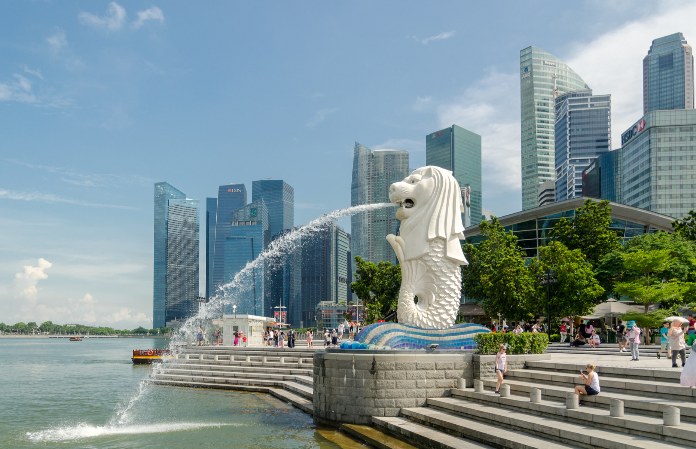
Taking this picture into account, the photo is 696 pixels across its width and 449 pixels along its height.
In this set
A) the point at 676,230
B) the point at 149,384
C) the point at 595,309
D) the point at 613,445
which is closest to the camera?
the point at 613,445

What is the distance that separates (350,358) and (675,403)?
23.8 feet

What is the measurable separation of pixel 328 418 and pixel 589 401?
660 centimetres

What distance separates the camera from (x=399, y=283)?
134ft

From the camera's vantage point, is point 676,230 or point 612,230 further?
point 612,230

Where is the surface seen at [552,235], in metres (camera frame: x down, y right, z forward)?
(0.80, 14.35, 37.12)

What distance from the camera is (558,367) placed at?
13.3 m

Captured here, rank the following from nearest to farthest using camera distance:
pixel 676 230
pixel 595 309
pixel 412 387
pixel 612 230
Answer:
pixel 412 387
pixel 595 309
pixel 676 230
pixel 612 230

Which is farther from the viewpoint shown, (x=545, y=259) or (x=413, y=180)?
(x=545, y=259)

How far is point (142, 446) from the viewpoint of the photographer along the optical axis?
41.8ft

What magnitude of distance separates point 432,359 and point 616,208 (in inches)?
1382

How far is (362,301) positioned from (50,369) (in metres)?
24.1

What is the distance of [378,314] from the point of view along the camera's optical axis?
129 feet

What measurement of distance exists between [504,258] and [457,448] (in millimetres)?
22454

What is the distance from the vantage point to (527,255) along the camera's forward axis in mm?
45531

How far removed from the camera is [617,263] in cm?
3103

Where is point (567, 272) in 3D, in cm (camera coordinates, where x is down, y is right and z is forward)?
(251, 1155, 2794)

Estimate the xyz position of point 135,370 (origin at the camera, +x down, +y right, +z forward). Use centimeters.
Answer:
(1004, -1462, 3650)

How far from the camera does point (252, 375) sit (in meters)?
23.2

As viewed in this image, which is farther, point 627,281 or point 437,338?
point 627,281

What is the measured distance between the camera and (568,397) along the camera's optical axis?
10320 mm

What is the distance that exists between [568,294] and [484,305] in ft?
23.7

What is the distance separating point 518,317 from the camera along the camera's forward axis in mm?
30297
